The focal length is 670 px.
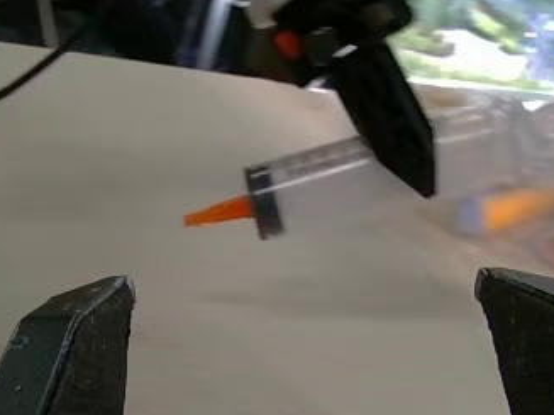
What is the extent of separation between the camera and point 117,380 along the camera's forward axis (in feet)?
0.288

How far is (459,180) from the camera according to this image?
0.336 m

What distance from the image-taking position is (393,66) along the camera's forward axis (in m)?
0.303

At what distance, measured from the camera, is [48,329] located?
7.3 centimetres

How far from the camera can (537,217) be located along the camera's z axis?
55.3 centimetres

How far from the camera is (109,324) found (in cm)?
8.6

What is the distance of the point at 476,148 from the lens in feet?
1.098

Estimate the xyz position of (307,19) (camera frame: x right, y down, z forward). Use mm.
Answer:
(13, -83, 305)

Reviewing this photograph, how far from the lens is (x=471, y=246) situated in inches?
21.47

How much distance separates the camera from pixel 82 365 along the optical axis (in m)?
0.073
